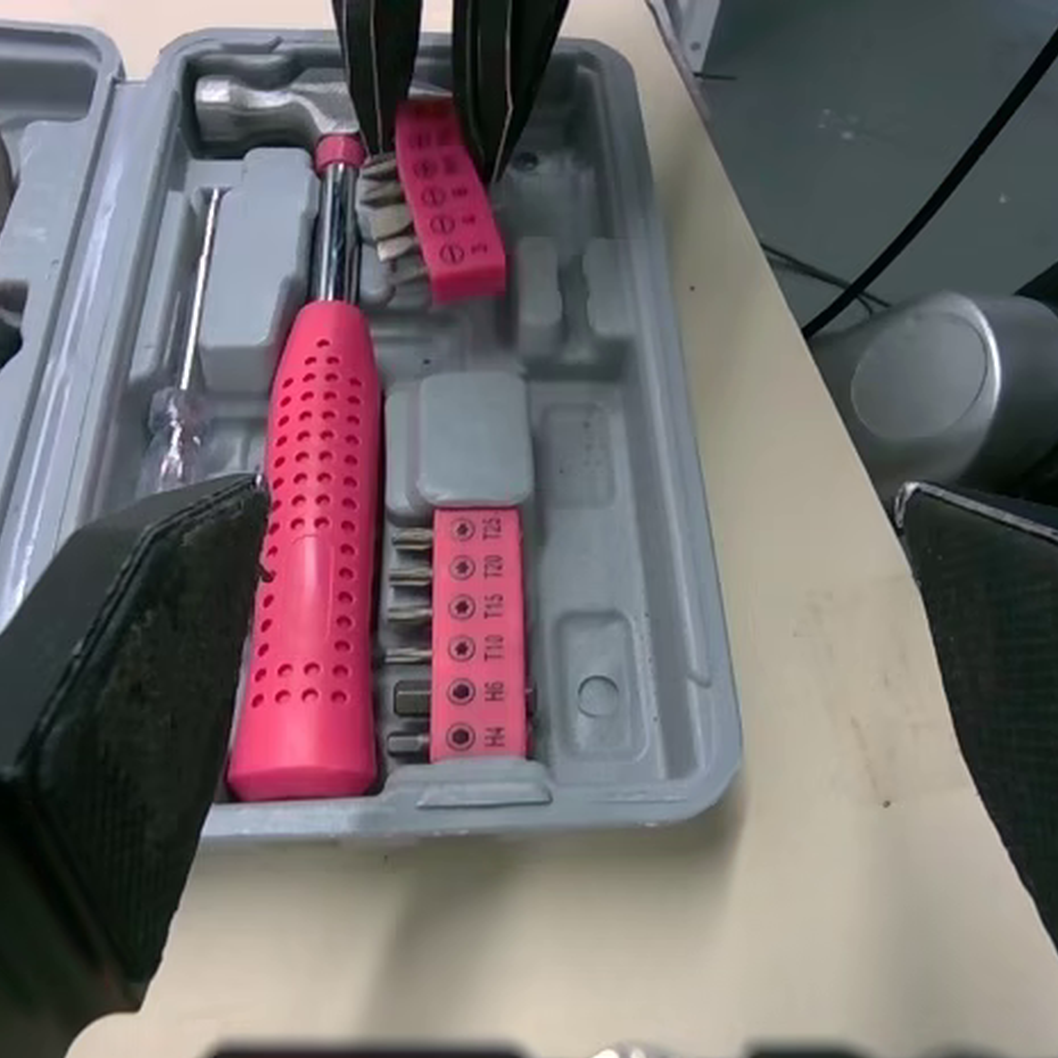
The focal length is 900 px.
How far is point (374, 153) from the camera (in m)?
0.200
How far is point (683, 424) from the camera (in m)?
0.177
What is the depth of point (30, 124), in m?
0.206
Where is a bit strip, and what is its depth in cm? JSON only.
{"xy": [474, 626], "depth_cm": 15.4}
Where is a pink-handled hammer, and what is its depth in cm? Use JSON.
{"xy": [319, 549], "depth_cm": 15.6}
